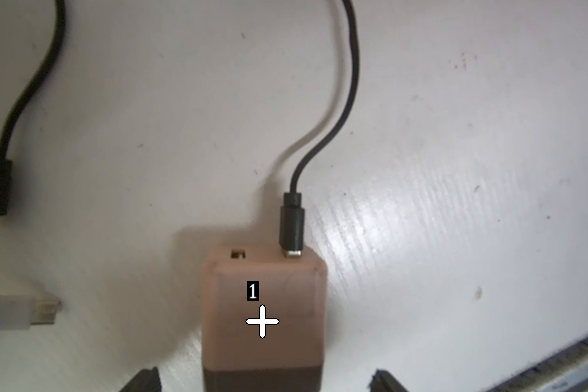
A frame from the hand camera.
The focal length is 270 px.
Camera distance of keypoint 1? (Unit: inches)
3.4
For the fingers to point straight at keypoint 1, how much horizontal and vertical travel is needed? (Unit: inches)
0.0 left; 0.9 up
